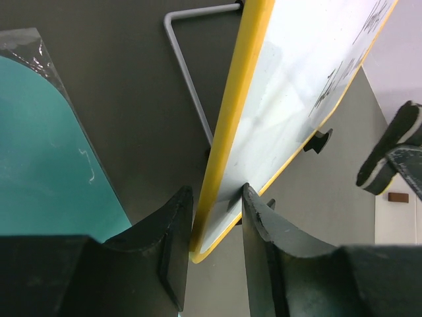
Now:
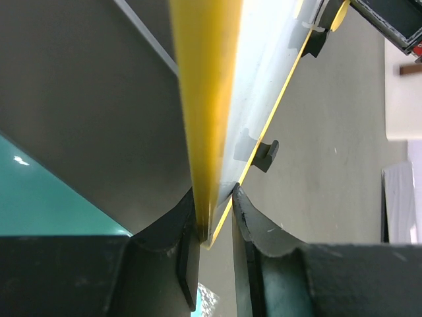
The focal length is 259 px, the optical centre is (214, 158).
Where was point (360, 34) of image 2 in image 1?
[357, 160]
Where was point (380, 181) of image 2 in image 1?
hidden
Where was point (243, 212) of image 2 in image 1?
on the gripper
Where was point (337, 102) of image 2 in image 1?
[337, 214]
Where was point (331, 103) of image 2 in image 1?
[332, 213]
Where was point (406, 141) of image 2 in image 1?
hidden
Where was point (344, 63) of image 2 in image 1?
[344, 181]
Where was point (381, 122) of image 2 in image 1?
[371, 239]
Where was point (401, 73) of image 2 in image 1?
[389, 199]
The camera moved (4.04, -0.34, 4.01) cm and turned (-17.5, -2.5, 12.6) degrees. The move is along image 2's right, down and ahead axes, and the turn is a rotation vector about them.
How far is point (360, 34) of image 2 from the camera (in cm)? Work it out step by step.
In image 1: (357, 160)
Lens distortion: small
Without the rotation = (357, 160) rotated by (17.5, 2.5, -12.6) degrees = (370, 42)
Disparity in x = 370 - 360 = 10 px
Pixels from centre = 370 - 214 = 156 px
Depth = (focal length × move right - pixels from centre × move ahead) / disparity = (259 × 4.04 - 156 × 4.01) / 10 = (1046.36 - 625.56) / 10 = 420.8 / 10 = 42.1 cm
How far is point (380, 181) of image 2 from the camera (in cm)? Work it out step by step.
In image 1: hidden, so can't triangulate
Estimated depth ≈ 52.0 cm
